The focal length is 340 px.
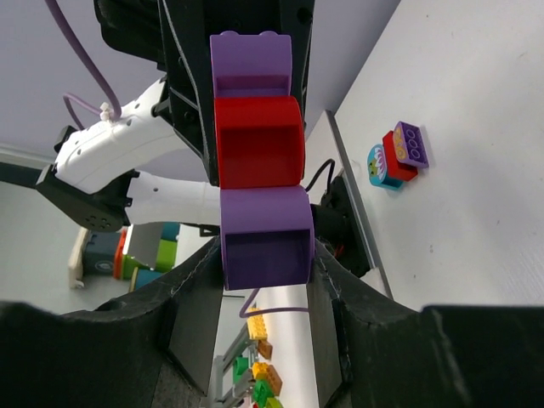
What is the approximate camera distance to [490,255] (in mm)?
309

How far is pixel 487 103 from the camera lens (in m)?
0.34

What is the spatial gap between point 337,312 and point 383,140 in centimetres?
41.9

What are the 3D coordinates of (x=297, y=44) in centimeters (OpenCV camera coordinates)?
(0.9, -7.5, 15.7)

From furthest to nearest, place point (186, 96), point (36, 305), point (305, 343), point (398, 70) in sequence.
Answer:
point (36, 305), point (305, 343), point (398, 70), point (186, 96)

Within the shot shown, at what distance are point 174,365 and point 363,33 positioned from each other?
26.47 inches

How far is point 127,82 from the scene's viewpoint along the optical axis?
0.61 m

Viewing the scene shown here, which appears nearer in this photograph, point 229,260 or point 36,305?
point 229,260

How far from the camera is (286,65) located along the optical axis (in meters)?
0.13

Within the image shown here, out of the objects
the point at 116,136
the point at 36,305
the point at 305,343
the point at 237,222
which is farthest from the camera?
the point at 36,305

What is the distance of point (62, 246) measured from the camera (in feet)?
8.04

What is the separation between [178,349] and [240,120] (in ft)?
0.26

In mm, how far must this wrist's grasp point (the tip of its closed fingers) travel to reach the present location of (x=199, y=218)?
348

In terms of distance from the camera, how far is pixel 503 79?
33.1cm

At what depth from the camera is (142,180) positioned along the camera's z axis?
46.3 cm

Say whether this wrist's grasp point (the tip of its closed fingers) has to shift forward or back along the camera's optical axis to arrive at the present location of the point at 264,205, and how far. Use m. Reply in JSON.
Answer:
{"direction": "back", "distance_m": 0.030}

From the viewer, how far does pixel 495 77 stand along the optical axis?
1.117 ft

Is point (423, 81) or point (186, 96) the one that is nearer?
point (186, 96)

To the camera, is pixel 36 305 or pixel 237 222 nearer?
pixel 237 222

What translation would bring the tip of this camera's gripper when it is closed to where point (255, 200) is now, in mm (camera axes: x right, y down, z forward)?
(-3, -19, -28)

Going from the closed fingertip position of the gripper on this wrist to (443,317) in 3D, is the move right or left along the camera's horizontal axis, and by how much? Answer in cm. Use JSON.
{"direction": "right", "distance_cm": 2.2}

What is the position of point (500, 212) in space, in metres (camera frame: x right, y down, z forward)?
(0.207, 0.009, 0.308)

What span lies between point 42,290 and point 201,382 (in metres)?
2.81

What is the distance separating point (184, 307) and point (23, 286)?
2.87m

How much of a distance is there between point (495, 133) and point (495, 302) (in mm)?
163

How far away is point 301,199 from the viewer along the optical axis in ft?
0.40

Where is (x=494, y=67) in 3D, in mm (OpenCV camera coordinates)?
(226, -141, 345)
